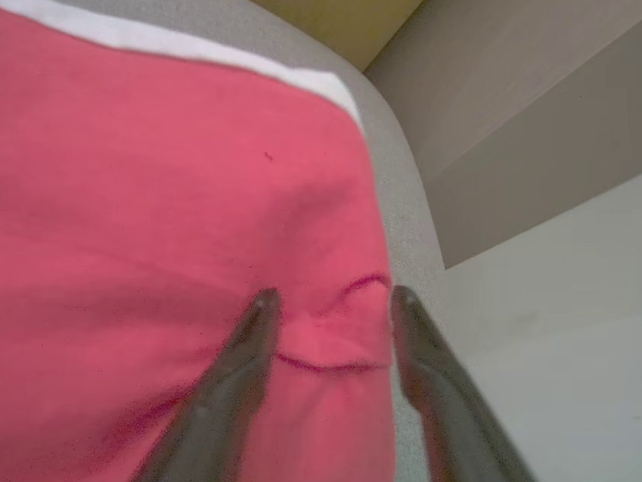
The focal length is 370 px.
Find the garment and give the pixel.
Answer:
[73, 232]

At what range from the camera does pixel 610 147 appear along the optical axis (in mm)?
369

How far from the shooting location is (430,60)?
0.40 metres

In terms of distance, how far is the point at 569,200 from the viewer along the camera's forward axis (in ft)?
1.50

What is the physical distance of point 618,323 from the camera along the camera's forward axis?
0.41 m

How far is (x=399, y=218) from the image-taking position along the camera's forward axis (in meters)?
0.27

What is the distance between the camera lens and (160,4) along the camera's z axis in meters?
0.22

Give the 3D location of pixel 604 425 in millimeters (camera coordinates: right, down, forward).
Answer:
(334, 216, 405)

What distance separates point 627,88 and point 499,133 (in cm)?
10.2

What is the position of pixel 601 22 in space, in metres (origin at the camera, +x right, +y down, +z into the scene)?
(0.203, -0.158, 0.267)

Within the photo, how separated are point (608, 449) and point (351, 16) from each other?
56.2cm

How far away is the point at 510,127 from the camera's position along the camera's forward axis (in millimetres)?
326

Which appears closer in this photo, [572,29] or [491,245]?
[572,29]

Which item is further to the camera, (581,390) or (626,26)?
(581,390)

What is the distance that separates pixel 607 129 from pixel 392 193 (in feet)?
0.76

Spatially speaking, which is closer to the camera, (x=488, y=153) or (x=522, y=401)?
(x=488, y=153)

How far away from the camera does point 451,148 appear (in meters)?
0.36

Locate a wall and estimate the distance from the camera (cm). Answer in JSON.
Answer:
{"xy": [602, 157], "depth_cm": 38.1}

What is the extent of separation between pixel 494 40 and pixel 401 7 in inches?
4.42
